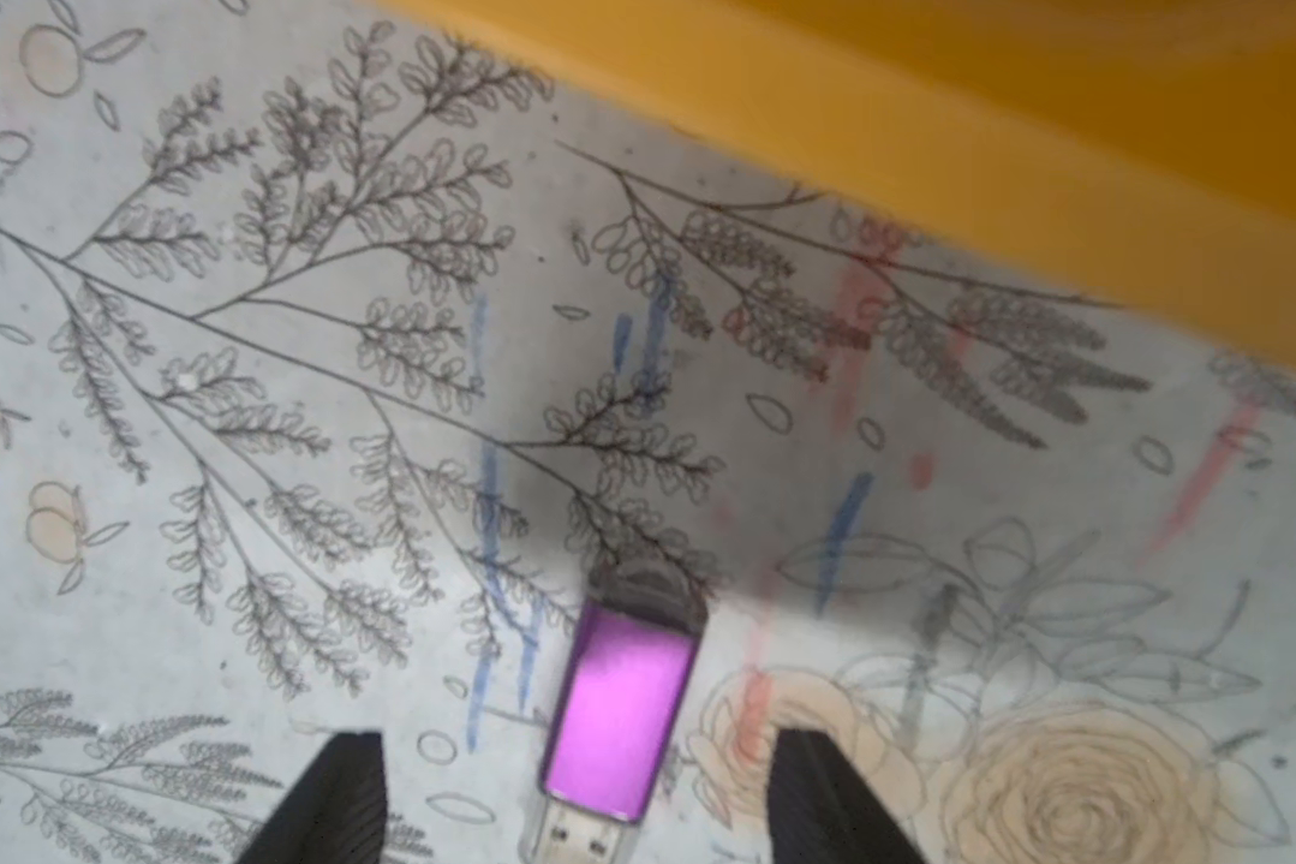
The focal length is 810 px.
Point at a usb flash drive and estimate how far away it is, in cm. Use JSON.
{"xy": [631, 653], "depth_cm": 11.3}
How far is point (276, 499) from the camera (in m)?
0.123
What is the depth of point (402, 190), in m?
0.108
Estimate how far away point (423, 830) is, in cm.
13.5
